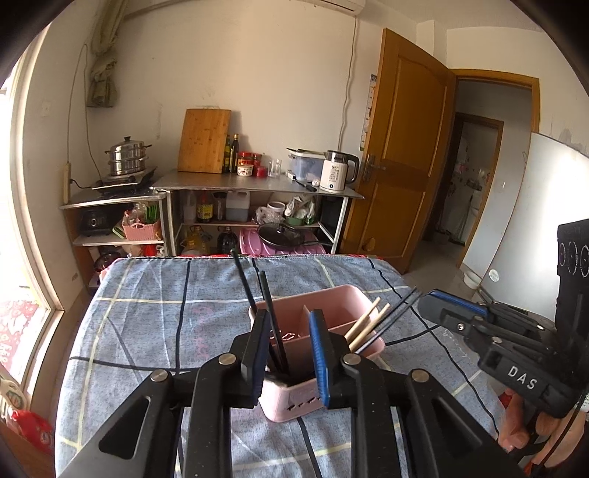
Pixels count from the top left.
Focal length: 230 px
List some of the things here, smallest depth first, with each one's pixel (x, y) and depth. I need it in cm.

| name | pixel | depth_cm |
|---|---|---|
| wooden chopstick | [355, 344] | 21.2 |
| pink plastic basket | [341, 306] | 29.9 |
| pink plastic basket | [138, 231] | 102.4 |
| white electric kettle | [334, 174] | 119.2 |
| wooden cutting board | [204, 131] | 121.6 |
| wooden door | [409, 132] | 122.7 |
| dark glass bottle | [234, 149] | 133.3 |
| clear plastic storage box | [307, 165] | 135.1 |
| black frying pan | [280, 236] | 138.3 |
| dark glass bottle | [226, 168] | 138.4 |
| dark glass bottle | [227, 240] | 158.1 |

